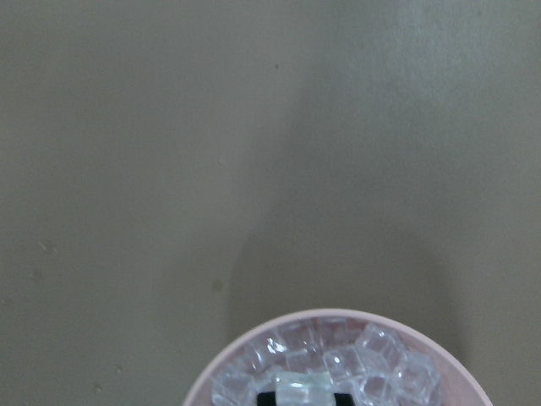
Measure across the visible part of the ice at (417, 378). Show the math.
Physical size ≈ 2.9 cm
Edge pixels: (394, 378), (439, 378)
Apparent size = 439 - 394 = 45 px
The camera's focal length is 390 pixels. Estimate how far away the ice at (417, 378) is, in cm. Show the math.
Distance from the camera = focal length × physical size / apparent size = 390 × 2.9 / 45 = 25.1 cm
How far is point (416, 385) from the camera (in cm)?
26.0
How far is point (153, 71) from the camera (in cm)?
35.1
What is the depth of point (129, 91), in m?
0.351
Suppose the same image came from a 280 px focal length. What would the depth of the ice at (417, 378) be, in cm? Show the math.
Distance from the camera = focal length × physical size / apparent size = 280 × 2.9 / 45 = 18.0 cm
